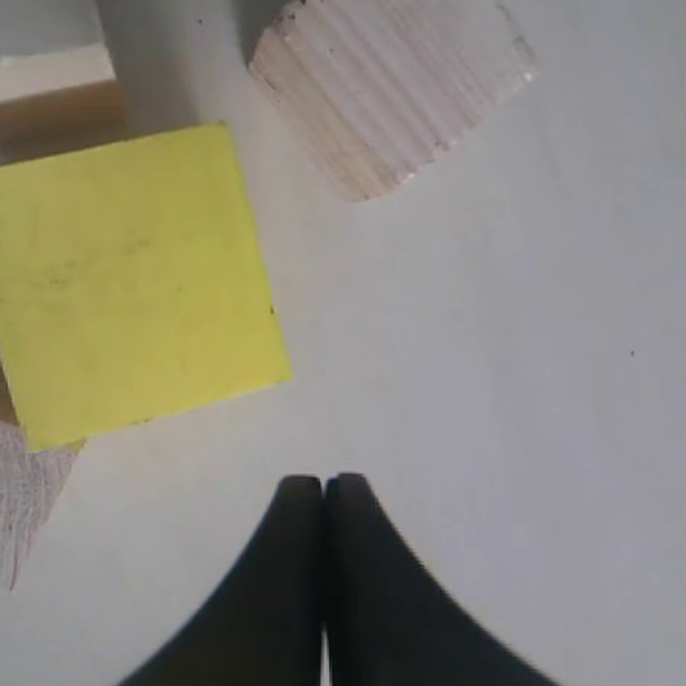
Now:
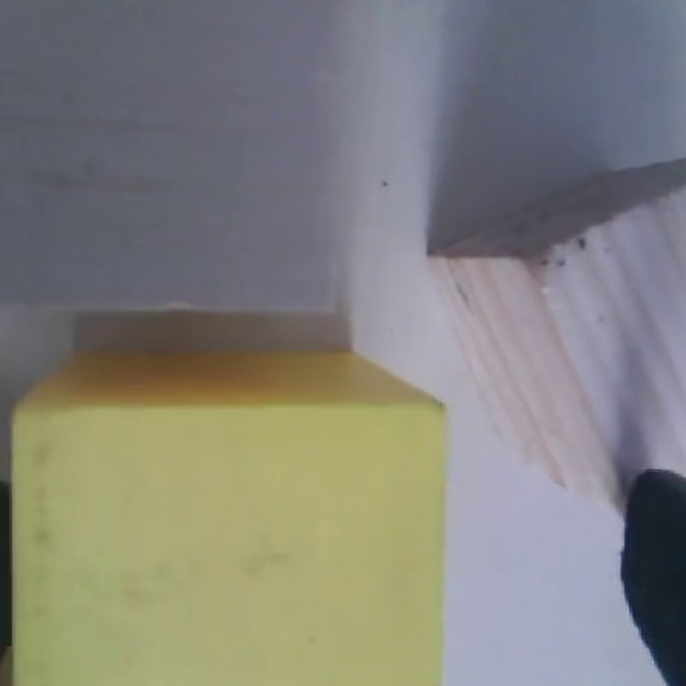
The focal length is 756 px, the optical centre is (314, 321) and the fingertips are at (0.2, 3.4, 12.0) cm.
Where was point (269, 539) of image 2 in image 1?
[134, 231]
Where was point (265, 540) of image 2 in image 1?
[132, 232]
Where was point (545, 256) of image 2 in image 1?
[280, 14]
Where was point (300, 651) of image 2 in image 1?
[173, 297]
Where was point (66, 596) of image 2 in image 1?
[14, 289]
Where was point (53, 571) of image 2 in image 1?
[1, 275]
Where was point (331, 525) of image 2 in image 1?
[172, 214]
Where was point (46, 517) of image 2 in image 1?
out of view
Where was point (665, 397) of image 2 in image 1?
[393, 97]
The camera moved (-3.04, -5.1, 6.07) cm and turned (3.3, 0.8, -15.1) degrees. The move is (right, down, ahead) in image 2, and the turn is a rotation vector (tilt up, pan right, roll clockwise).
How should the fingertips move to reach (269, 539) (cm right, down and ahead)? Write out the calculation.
Match in image 1: (134, 231)
Lens distortion: small
With the camera's turn undone = (134, 231) rotated by (-3.3, -0.8, 15.1) degrees = (148, 229)
Disparity in y = 229 − 539 = -310 px
Pixels from centre = 229 − 321 = -92 px
Depth = (focal length × move down − pixels from centre × move ahead) ÷ disparity = (756 × (-5.1) − (-92) × 6.07) ÷ (-310) = (-3855.6 − (-558.44)) ÷ (-310) = -3297.16 ÷ (-310) = 10.6 cm
Right of the camera = (x − centre x) × depth ÷ focal length = (269 − 314) × 10.6 ÷ 756 = -0.6 cm
Down from the camera = (y − centre y) × depth ÷ focal length = (539 − 321) × 10.6 ÷ 756 = 3.1 cm
Offset = (right, down, depth) − fingertips = (-0.6, 3.1, 10.6) − (0.2, 3.4, 12.0) = (-0.8, -0.3, -1.4) cm
Would the fingertips close on that exact spot? yes
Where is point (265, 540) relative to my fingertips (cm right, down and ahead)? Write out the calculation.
Match in image 1: (132, 232)
Lens distortion: small
With the camera's turn undone = (132, 232) rotated by (-3.3, -0.8, 15.1) degrees = (146, 230)
Disparity in y = 230 − 540 = -310 px
Pixels from centre = 230 − 321 = -91 px
Depth = (focal length × move down − pixels from centre × move ahead) ÷ disparity = (756 × (-5.1) − (-91) × 6.07) ÷ (-310) = (-3855.6 − (-552.37)) ÷ (-310) = -3303.23 ÷ (-310) = 10.7 cm
Right of the camera = (x − centre x) × depth ÷ focal length = (265 − 314) × 10.7 ÷ 756 = -0.7 cm
Down from the camera = (y − centre y) × depth ÷ focal length = (540 − 321) × 10.7 ÷ 756 = 3.1 cm
Offset = (right, down, depth) − fingertips = (-0.7, 3.1, 10.7) − (0.2, 3.4, 12.0) = (-0.9, -0.3, -1.3) cm
Would the fingertips close on that exact spot? yes
